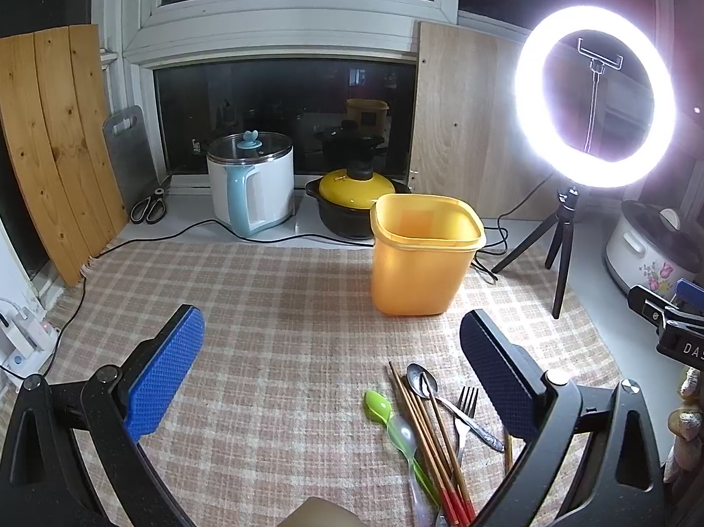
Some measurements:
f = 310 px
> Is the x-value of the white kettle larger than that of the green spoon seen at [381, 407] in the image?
no
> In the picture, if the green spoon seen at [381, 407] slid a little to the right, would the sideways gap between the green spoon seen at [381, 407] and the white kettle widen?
yes
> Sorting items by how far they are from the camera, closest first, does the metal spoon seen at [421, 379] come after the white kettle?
no
